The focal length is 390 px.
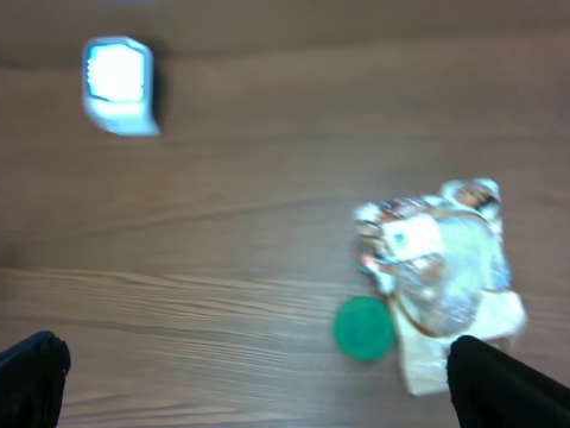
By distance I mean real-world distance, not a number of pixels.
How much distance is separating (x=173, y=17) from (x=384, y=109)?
355 millimetres

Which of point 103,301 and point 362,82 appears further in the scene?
point 362,82

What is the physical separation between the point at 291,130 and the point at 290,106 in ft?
0.136

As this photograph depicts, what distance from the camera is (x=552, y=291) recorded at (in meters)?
0.469

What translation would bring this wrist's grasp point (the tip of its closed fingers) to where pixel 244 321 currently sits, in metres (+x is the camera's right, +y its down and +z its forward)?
(-0.050, 0.109, 0.419)

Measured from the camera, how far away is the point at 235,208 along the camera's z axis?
0.563 meters

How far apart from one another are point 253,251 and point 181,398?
0.707 feet

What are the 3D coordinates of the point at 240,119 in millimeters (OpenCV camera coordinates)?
(-71, -149, 605)

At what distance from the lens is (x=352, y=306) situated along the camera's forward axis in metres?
0.417

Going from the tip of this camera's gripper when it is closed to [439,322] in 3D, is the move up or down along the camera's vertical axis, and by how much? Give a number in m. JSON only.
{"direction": "down", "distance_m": 0.080}

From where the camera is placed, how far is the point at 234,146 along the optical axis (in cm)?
59.3

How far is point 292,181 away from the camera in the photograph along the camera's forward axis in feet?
1.841

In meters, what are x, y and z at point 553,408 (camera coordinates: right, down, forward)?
(0.043, 0.031, 0.064)

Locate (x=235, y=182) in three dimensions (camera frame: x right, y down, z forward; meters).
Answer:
(-0.074, -0.047, 0.575)

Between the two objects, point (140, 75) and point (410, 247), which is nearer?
point (410, 247)

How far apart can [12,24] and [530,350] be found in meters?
0.909

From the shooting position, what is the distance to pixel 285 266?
0.526 meters

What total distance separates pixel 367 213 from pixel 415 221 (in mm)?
50

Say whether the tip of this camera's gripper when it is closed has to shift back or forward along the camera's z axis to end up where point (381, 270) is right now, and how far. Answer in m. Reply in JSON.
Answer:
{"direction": "forward", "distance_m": 0.337}

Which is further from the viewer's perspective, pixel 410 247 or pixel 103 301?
pixel 103 301

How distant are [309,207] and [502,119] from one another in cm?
29.0

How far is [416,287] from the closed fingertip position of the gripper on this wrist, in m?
0.359

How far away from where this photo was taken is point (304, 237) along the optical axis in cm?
53.4

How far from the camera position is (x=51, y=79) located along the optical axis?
2.294 ft

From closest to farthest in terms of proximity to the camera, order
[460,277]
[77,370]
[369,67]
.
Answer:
1. [460,277]
2. [77,370]
3. [369,67]

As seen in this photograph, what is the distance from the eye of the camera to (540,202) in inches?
19.70

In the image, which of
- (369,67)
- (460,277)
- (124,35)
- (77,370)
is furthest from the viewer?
(124,35)
